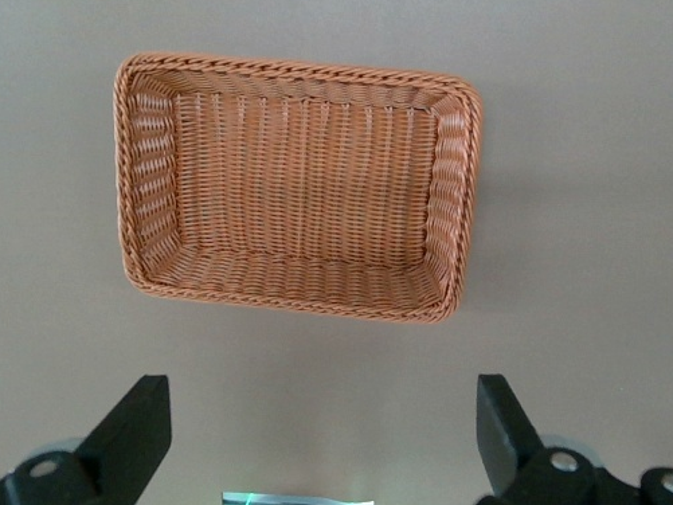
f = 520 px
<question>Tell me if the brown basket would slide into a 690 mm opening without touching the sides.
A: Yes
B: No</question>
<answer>A</answer>
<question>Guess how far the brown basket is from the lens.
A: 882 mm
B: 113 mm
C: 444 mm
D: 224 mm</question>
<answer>C</answer>
